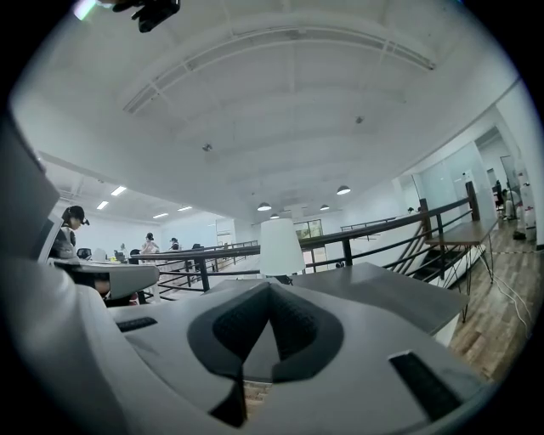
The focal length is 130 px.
Operator: Find any lamp shade. Give the pixel, then the depth in metres. Not visible? Then just say 'skip'.
Robot: x=281, y=249, 0.38 m
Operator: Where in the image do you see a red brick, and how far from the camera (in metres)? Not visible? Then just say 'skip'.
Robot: skip
